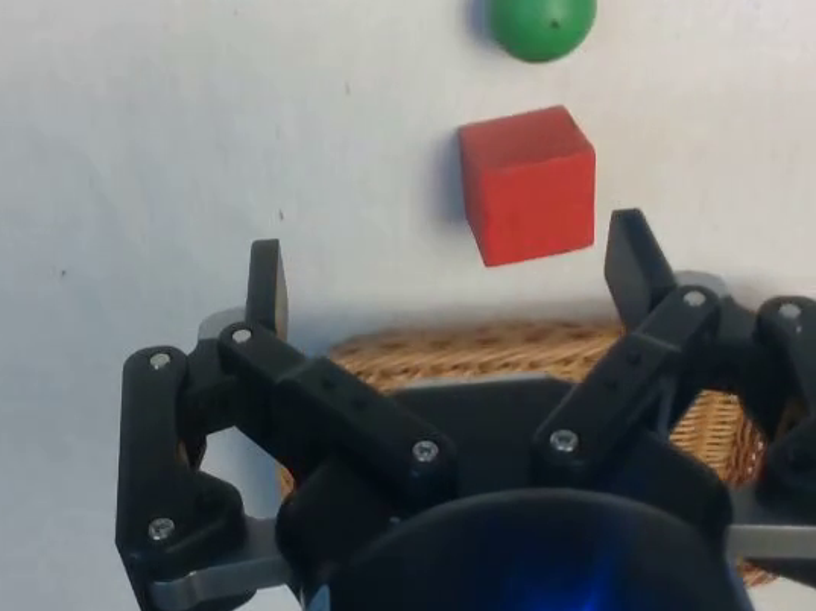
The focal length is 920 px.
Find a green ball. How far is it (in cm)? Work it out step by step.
Pixel: (540, 22)
Edge pixels: (487, 28), (591, 28)
Apparent size = 591 - 487 = 104 px
Physical size ≈ 4.1 cm
Distance from the camera = focal length × physical size / apparent size = 920 × 4.1 / 104 = 36.3 cm
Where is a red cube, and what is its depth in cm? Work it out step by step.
Pixel: (526, 186)
Edge pixels: (517, 114), (544, 258)
Apparent size = √((544 - 517)² + (258 - 114)²) = 147 px
Physical size ≈ 6.7 cm
Distance from the camera = focal length × physical size / apparent size = 920 × 6.7 / 147 = 41.9 cm
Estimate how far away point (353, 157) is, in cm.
43.8
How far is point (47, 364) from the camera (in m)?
0.498
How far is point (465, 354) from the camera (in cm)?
44.0
